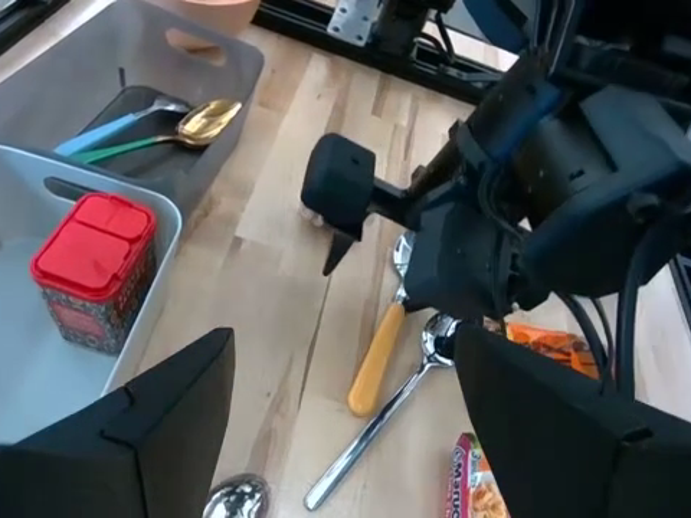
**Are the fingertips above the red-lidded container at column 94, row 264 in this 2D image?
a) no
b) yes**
a

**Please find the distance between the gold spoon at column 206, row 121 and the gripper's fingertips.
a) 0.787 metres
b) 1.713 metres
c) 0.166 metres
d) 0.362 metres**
d

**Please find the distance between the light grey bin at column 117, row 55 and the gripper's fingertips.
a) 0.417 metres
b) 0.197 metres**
a

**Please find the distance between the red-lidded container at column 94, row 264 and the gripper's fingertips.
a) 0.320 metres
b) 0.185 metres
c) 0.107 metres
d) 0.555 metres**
b

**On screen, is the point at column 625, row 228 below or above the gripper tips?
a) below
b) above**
b

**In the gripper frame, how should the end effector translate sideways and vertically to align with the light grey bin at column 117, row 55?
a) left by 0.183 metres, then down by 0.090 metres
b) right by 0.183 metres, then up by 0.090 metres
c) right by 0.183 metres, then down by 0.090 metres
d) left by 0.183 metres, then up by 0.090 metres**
d

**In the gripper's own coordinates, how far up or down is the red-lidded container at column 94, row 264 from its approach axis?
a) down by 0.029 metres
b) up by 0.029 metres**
a

